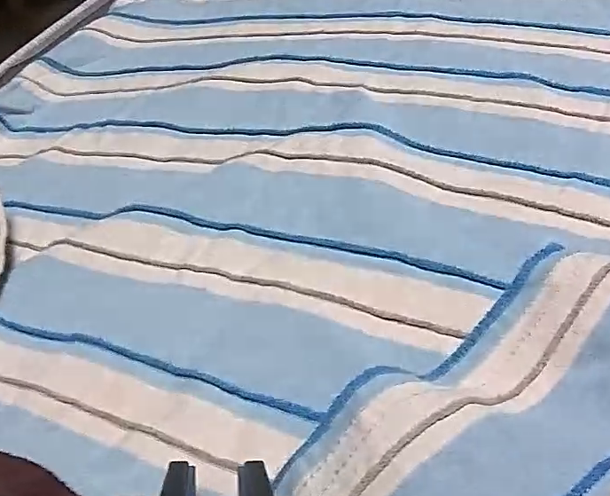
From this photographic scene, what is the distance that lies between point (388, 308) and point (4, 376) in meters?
0.141

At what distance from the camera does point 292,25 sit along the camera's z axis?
15.61 inches

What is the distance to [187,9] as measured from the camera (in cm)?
45.4

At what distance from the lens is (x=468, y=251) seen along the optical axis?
0.742ft

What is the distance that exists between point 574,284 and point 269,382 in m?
0.098

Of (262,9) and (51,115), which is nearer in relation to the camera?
(51,115)

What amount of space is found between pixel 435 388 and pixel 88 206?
186 millimetres

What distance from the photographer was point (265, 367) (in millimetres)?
206

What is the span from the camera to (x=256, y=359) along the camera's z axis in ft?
0.685

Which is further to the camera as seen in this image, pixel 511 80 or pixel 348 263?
pixel 511 80

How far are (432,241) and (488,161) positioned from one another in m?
0.051

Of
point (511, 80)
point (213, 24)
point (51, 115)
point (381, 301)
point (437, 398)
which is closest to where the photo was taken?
point (437, 398)

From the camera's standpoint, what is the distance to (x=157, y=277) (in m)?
0.246

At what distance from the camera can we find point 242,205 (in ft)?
0.874

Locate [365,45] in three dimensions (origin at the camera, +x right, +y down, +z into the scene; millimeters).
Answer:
(35, -111, 353)

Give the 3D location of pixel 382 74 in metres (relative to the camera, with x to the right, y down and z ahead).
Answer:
(0.040, -0.087, 0.324)

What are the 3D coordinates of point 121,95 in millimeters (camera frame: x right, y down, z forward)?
(-105, -91, 373)

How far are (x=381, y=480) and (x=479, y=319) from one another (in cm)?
6.7

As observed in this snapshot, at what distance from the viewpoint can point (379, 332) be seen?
20.8 centimetres

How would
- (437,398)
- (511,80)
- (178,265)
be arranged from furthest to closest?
(511,80) > (178,265) > (437,398)

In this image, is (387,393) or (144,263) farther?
(144,263)

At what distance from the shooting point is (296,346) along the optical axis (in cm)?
21.0
